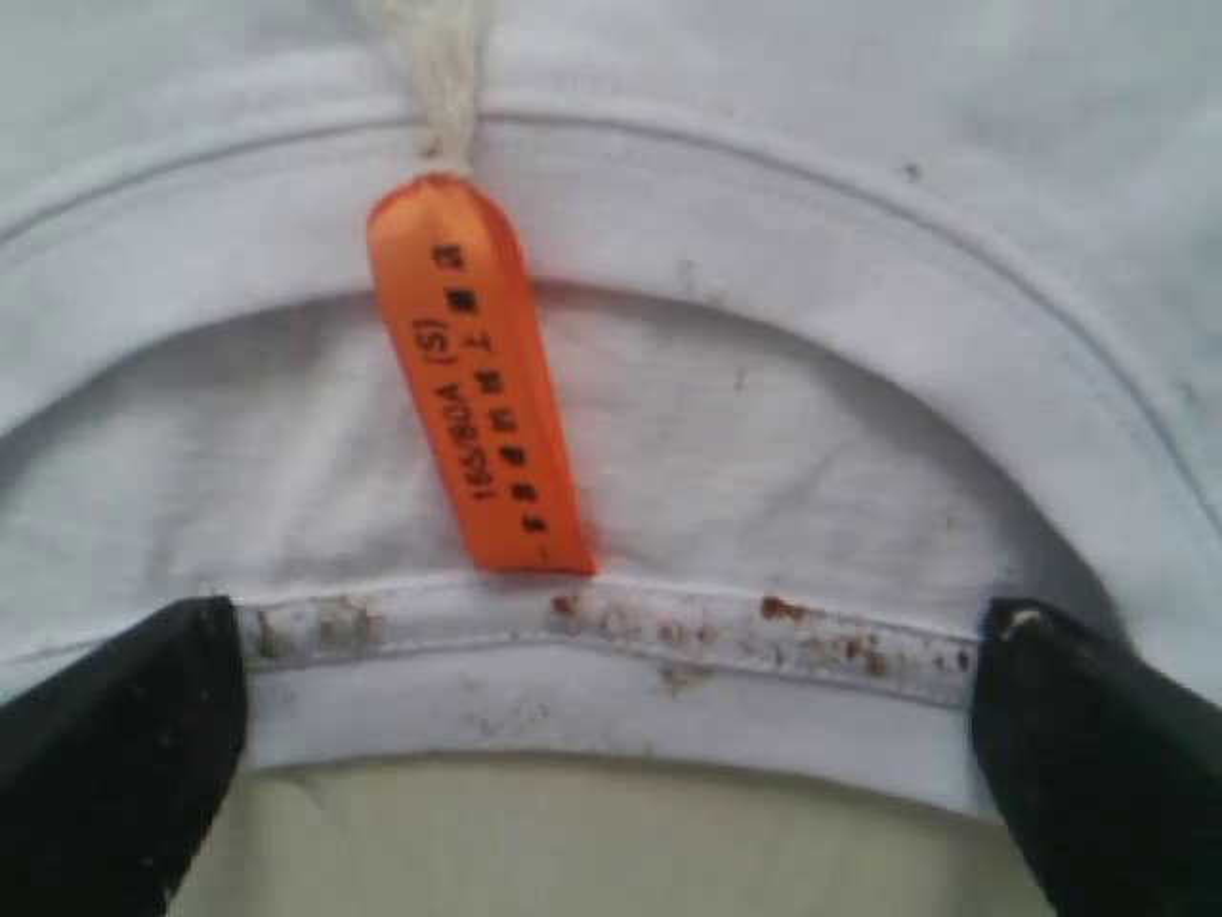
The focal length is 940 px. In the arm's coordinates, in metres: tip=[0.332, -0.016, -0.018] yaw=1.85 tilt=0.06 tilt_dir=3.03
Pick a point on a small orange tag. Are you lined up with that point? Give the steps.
Small orange tag: pixel (451, 285)
Where the gripper would land: (620, 667)
Offset right in the picture ~ -0.016 m
Offset up in the picture ~ 0.052 m
Picture right, in the arm's axes = (cos(yaw), sin(yaw)) = (cos(1.85), sin(1.85)) = (-0.276, 0.961)
Picture up, in the arm's axes = (-sin(yaw), cos(yaw)) = (-0.961, -0.276)
Move = offset right * picture right + offset up * picture up = -0.016 * (-0.276, 0.961) + 0.052 * (-0.961, -0.276) = (-0.046, -0.030) m
New position = tip + move = (0.332, -0.016) + (-0.046, -0.030) = (0.286, -0.046) m
Distance to move = sqrt((-0.046)**2 + (-0.030)**2) = 0.055 m
Lined up (within 0.02 m)? 0.055 >= 0.02, so no
